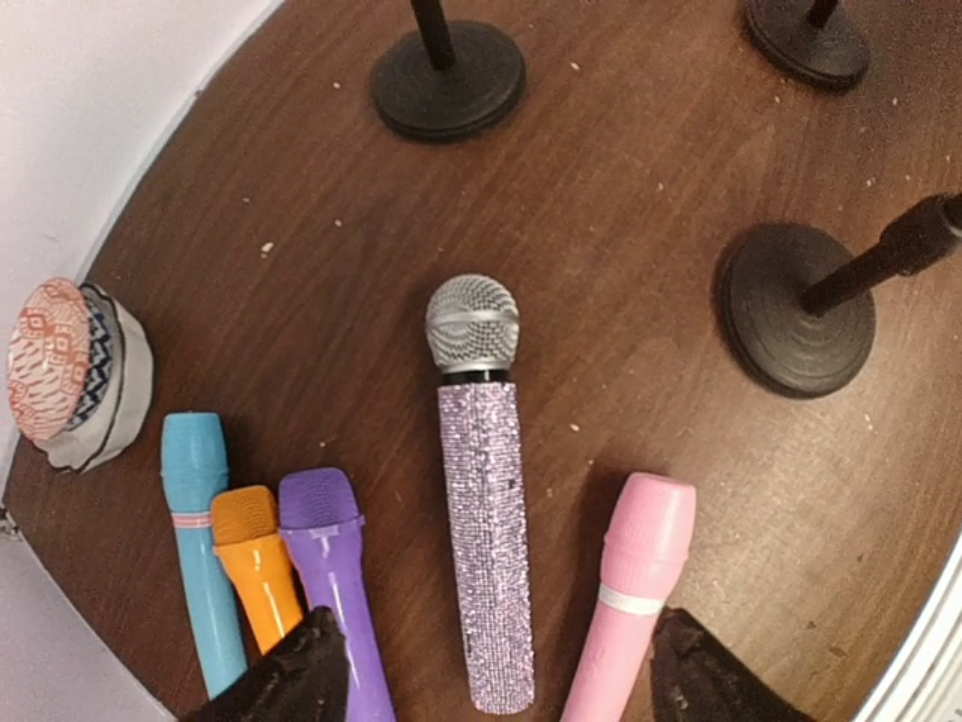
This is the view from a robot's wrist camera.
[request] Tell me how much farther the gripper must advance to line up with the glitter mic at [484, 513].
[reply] It's 130 millimetres.
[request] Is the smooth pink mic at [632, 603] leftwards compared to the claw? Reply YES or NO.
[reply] NO
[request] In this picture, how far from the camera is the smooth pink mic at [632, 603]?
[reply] I'd say 231 millimetres.
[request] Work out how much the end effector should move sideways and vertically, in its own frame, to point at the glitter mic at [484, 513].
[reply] The alignment correction needed for the glitter mic at [484, 513] in the gripper's frame is 7 millimetres to the left and 74 millimetres down.
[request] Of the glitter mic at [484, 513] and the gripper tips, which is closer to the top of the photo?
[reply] The glitter mic at [484, 513] is nearer the top of the photo than the gripper tips.
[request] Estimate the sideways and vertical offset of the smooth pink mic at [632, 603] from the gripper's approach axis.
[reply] Move the gripper 67 millimetres to the right and 113 millimetres down.
